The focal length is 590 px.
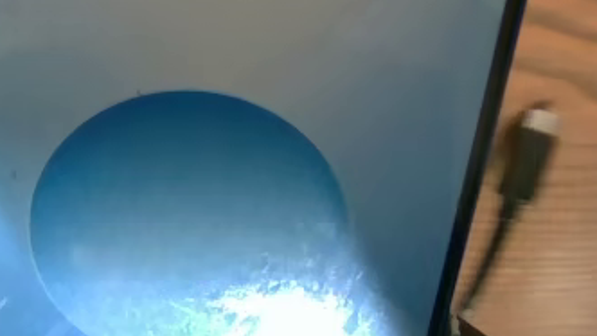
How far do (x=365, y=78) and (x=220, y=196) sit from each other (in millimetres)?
24

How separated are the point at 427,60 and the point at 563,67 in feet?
0.440

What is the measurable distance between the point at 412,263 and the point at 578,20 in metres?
0.130

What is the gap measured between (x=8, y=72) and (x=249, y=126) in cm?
3.0

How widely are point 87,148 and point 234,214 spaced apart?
2.1 centimetres

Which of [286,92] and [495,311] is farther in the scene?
[495,311]

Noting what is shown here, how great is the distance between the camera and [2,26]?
64 mm

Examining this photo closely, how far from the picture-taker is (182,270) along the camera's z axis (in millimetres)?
80

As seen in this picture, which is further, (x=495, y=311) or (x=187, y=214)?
(x=495, y=311)

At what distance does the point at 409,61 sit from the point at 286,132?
0.056 feet

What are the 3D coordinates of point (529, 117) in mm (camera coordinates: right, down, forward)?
(70, -16, 195)

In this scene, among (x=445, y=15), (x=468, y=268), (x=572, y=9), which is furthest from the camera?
(x=468, y=268)

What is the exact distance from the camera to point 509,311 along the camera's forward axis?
9.54 inches

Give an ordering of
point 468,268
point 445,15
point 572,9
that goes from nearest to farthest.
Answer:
point 445,15 → point 572,9 → point 468,268

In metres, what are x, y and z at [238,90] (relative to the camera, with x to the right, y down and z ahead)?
(-0.008, -0.010, 0.072)

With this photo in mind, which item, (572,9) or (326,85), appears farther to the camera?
(572,9)

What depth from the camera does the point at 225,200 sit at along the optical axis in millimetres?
77

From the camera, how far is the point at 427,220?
83 mm

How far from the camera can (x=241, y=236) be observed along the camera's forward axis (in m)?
0.080

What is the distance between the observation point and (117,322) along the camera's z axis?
82mm

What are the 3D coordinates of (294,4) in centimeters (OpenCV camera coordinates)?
(-0.1, -1.9, 6.8)

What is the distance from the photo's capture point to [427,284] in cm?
8.8

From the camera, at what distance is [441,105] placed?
0.077 m
